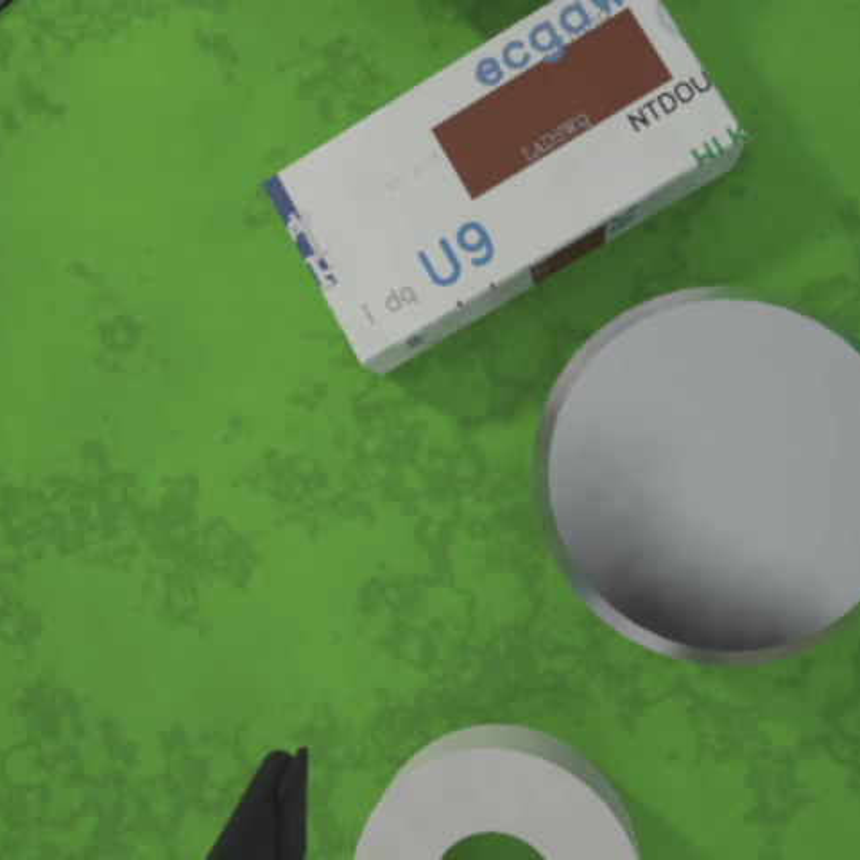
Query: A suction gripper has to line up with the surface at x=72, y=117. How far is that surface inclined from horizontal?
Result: 0°
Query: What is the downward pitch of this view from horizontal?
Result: 79°
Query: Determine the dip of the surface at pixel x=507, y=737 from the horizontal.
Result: 90°
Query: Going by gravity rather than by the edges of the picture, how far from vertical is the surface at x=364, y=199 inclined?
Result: 90°
